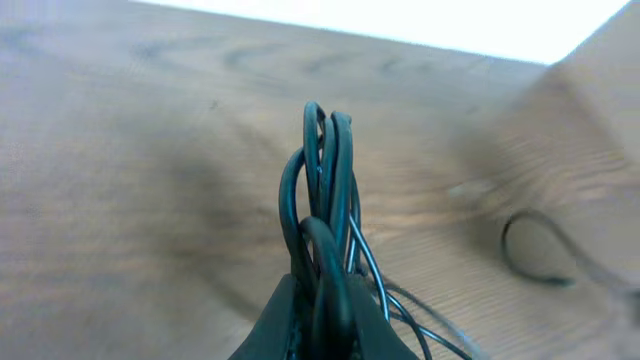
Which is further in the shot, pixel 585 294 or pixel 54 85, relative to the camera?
pixel 585 294

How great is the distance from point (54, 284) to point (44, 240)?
3.5 cm

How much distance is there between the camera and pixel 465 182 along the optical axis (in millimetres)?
442

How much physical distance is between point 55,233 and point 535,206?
22.23 inches

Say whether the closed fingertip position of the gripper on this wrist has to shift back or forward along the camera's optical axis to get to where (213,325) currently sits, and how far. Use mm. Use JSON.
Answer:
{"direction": "forward", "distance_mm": 153}

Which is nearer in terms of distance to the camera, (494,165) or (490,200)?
(490,200)

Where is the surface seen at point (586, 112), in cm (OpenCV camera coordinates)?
(59.7, -15.2, 72.6)

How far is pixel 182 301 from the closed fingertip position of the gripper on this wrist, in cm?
19.6

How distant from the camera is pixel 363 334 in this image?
63mm

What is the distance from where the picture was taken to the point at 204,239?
27.8 centimetres

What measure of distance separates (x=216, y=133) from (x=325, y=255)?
28.5 centimetres

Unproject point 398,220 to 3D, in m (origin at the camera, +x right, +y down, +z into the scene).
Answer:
(0.086, 0.046, 0.366)

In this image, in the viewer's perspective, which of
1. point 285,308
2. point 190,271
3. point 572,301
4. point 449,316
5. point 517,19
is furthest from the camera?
point 517,19

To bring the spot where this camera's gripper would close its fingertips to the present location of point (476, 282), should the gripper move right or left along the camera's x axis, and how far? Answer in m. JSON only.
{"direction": "right", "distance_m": 0.174}

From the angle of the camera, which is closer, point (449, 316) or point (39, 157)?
point (39, 157)

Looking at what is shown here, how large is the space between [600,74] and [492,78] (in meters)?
0.291

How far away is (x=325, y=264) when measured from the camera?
0.080 meters

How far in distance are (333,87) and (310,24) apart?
13.1cm

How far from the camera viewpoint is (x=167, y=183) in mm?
290

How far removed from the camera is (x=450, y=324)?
1.065ft

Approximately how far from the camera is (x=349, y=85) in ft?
1.494

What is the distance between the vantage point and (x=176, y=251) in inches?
10.41

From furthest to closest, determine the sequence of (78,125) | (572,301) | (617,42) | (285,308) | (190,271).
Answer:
(617,42), (572,301), (78,125), (190,271), (285,308)

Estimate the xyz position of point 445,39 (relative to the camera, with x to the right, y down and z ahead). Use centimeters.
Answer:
(23.3, -26.6, 61.2)

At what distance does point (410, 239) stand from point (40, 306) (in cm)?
32.1

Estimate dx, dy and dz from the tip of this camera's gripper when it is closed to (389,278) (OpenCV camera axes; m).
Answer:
(0.068, 0.065, 0.229)

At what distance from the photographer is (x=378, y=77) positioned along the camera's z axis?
0.491m
